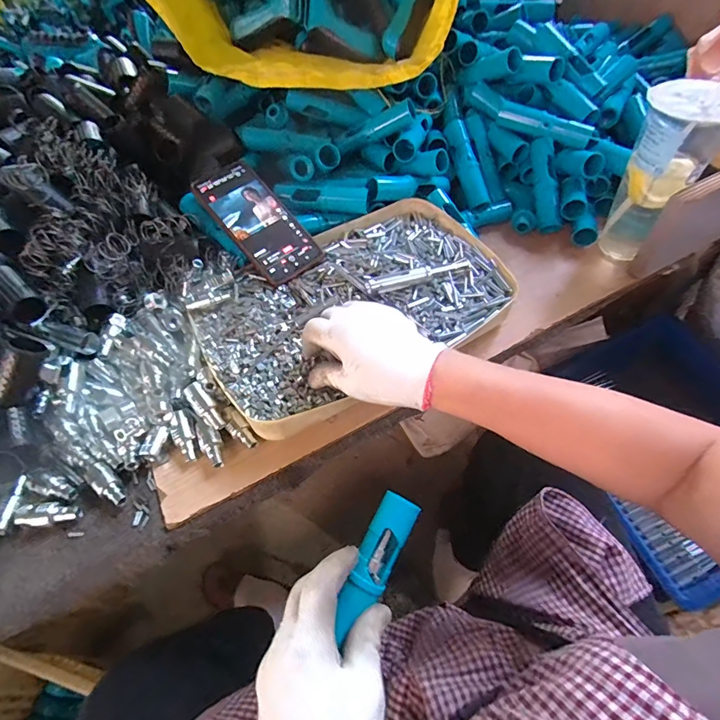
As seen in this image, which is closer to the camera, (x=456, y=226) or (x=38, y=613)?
(x=38, y=613)

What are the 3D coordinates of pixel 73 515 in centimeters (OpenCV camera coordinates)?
(-26.4, 14.3, 39.1)

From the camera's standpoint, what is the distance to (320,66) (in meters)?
0.577

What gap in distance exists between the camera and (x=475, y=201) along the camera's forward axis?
0.580 meters

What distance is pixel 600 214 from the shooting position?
60.3 cm

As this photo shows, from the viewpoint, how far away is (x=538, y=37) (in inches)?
23.46

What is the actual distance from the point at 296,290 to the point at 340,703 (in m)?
0.369

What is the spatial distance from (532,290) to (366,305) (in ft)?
0.829

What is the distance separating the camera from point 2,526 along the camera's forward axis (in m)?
0.382

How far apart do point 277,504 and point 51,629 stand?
433 mm

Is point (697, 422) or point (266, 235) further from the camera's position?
point (266, 235)

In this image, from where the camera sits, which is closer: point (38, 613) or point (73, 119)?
point (38, 613)

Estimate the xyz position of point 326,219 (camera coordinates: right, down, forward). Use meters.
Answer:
(-0.044, -0.184, 0.553)

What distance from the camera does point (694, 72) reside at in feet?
1.939

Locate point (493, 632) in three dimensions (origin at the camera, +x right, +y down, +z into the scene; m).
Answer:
(0.130, 0.266, 0.416)

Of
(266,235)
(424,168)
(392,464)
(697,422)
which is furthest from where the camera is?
(392,464)

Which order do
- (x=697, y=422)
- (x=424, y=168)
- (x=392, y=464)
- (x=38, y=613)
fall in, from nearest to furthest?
(x=697, y=422) → (x=38, y=613) → (x=424, y=168) → (x=392, y=464)

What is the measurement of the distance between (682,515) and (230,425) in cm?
38.4

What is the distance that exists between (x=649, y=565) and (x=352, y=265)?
529 mm

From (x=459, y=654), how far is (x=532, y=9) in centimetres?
87.9

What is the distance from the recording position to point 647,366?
705mm

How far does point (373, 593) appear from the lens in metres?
0.305

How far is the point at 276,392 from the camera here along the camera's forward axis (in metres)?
0.404
